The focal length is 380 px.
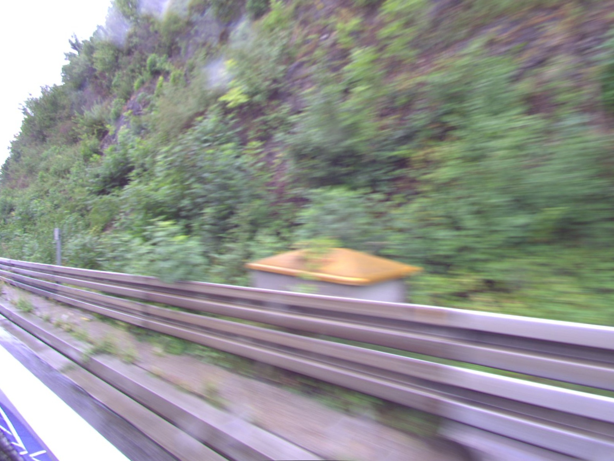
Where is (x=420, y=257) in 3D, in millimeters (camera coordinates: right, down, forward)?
(1449, 343, 4882)

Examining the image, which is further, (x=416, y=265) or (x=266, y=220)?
(x=266, y=220)

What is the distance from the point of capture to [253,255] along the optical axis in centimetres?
630

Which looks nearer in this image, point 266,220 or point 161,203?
point 266,220

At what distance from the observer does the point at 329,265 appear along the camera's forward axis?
3.75 metres

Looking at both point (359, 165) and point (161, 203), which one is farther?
point (161, 203)

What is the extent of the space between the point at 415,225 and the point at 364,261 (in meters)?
1.43

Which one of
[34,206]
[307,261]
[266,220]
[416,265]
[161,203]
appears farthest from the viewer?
[34,206]

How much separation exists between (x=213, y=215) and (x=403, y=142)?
14.1ft

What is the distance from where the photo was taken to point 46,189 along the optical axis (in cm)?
2641

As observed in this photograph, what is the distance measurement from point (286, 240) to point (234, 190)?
1.43 meters

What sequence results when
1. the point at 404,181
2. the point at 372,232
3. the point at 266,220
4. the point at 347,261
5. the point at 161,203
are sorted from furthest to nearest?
the point at 161,203, the point at 266,220, the point at 404,181, the point at 372,232, the point at 347,261

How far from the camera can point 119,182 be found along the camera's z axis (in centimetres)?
1426

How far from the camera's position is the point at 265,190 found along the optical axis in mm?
7815

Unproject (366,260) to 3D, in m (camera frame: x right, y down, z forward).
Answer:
(0.61, 0.30, 3.88)

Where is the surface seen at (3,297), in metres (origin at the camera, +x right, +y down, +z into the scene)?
(-6.72, 1.45, 8.55)

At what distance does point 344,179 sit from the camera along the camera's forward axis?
673cm

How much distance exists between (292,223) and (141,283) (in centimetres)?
385

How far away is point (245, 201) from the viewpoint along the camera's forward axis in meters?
7.29

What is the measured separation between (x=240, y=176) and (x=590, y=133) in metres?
5.46

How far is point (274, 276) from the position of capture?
6.46 meters

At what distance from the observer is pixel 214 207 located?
8834 millimetres

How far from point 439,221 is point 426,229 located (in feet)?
0.84
